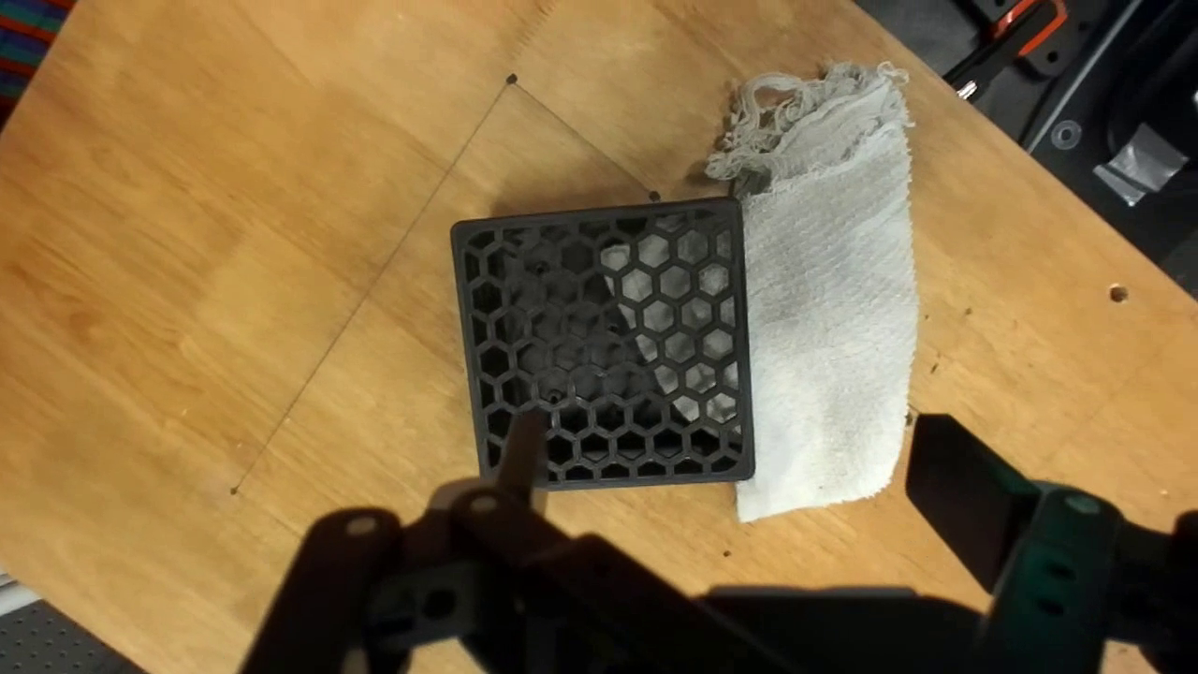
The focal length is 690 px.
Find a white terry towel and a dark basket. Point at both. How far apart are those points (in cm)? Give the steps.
White terry towel: at (812, 146), depth ≈ 34.2 cm
Dark basket: at (601, 291), depth ≈ 32.8 cm
Difference in the image plane ≈ 12.8 cm
Depth difference = 34.2 - 32.8 = 1.4 cm
Total distance = √(difference in the image plane² + depth difference²) = √(12.8² + 1.4²) = 12.9 cm
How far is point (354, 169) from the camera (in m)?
0.40
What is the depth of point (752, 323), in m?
0.34
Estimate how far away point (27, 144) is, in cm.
40.3
